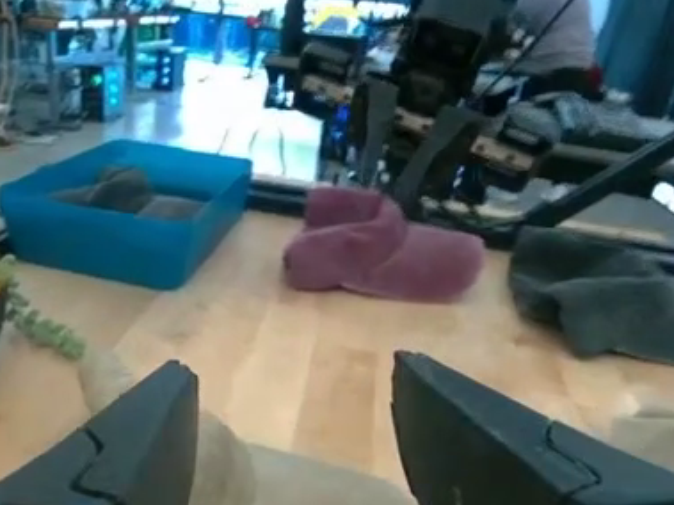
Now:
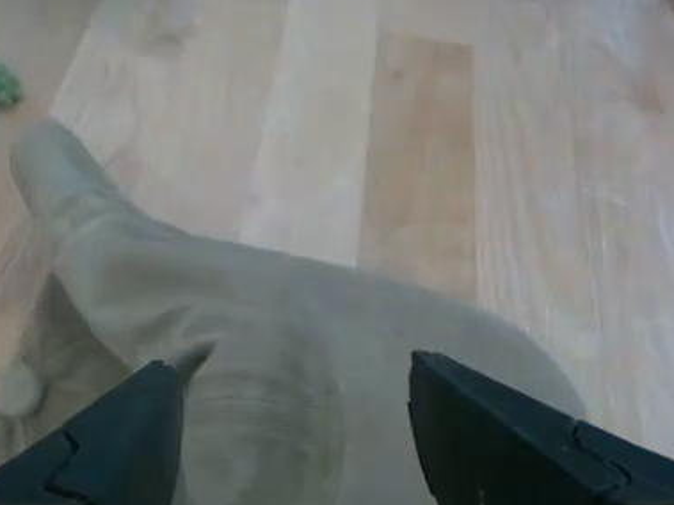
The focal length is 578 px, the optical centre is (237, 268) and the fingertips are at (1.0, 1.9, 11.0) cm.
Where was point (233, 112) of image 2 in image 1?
[217, 373]
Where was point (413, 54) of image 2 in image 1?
[337, 354]
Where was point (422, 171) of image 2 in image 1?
[338, 412]
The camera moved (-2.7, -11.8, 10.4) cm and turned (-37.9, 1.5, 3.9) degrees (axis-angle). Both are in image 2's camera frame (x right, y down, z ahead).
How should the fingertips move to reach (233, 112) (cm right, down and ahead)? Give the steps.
Match in image 1: (217, 373)
Lens distortion: small
With the camera's turn undone = (217, 373) rotated by (37.9, -1.5, -3.9) degrees = (192, -32)
Parallax in y = -32 - 112 = -144 px
Pixels from centre = -32 - 268 = -300 px
Depth = (focal length × move down - pixels from centre × move ahead) / parallax = (578 × (-11.8) - (-300) × 10.4) / (-144) = (-6820.4 - (-3120)) / (-144) = -3700.4 / (-144) = 25.7 cm
Right of the camera = (x - centre x) × depth / focal length = (233 - 237) × 25.7 / 578 = -0.2 cm
Down from the camera = (y - centre y) × depth / focal length = (112 - 268) × 25.7 / 578 = -6.9 cm
From the fingertips = (right, down, depth) - fingertips = (-0.2, -6.9, 25.7) - (1.0, 1.9, 11.0) = (-1.2, -8.8, 14.7) cm
If I closed now, would that point be between the fingertips? no
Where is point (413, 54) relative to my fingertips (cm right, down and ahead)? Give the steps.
Match in image 1: (337, 354)
Lens distortion: small
With the camera's turn undone = (337, 354) rotated by (37.9, -1.5, -3.9) degrees = (325, -65)
Parallax in y = -65 - 54 = -119 px
Pixels from centre = -65 - 268 = -333 px
Depth = (focal length × move down - pixels from centre × move ahead) / parallax = (578 × (-11.8) - (-333) × 10.4) / (-119) = (-6820.4 - (-3463.2)) / (-119) = -3357.2 / (-119) = 28.2 cm
Right of the camera ≈ 8.6 cm
Down from the camera ≈ -10.6 cm
From the fingertips = (right, down, depth) - fingertips = (8.6, -10.6, 28.2) - (1.0, 1.9, 11.0) = (7.6, -12.5, 17.2) cm
If I closed now, would that point be between the fingertips? no
